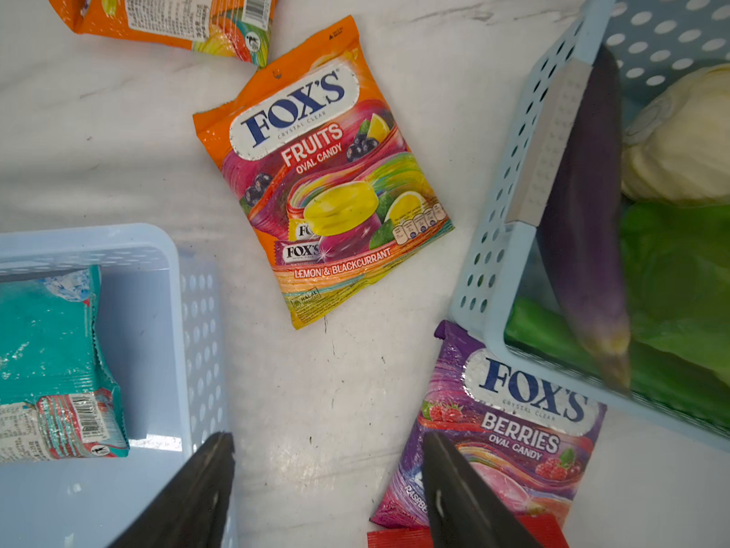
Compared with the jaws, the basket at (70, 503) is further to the left in the image.
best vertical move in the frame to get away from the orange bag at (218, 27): down
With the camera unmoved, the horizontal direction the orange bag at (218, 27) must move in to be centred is right.
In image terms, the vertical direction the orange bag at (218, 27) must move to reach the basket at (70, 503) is down.
